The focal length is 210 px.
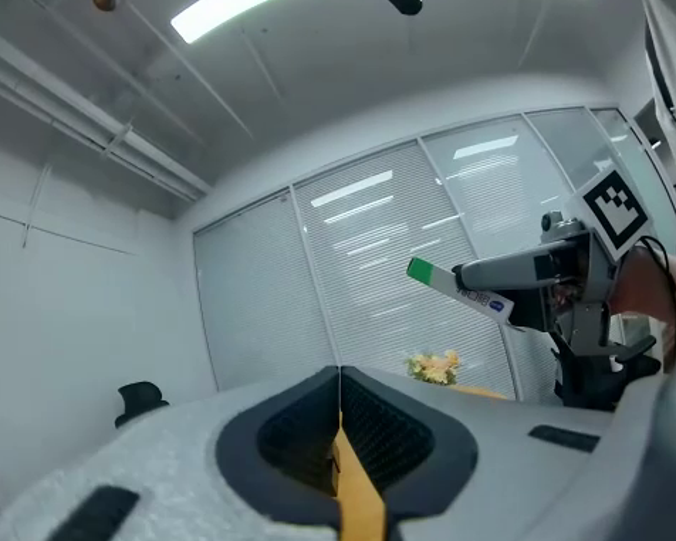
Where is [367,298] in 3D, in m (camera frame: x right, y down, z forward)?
(0.184, 0.181, 1.345)

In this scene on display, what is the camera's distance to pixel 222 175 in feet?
5.71

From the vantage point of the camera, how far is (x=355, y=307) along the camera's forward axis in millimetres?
1353

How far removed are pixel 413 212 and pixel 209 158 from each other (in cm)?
200.8

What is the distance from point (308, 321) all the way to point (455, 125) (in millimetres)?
1806

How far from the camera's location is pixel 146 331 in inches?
49.62

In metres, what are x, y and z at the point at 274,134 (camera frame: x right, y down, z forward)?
(-0.562, -1.212, 1.664)

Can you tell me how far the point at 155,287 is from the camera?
144.1 cm

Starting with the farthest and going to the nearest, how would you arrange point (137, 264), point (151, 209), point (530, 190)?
point (151, 209), point (137, 264), point (530, 190)

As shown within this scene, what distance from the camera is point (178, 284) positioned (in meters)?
1.68

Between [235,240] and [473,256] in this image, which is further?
[235,240]

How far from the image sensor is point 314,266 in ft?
4.76

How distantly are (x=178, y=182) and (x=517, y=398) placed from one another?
299.5 cm

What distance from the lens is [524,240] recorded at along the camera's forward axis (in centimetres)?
114.4

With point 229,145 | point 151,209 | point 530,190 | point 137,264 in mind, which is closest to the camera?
point 530,190

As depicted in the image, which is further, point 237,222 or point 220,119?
point 220,119

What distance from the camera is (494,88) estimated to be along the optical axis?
1.27 m

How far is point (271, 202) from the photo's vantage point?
5.253 ft

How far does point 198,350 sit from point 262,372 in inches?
24.90

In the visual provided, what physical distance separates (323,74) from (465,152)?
1.53 meters

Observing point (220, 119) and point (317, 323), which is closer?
point (317, 323)

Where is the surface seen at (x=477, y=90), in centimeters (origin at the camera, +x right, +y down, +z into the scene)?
(121.0, -154.6, 130.6)

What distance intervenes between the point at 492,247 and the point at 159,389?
7.842 ft
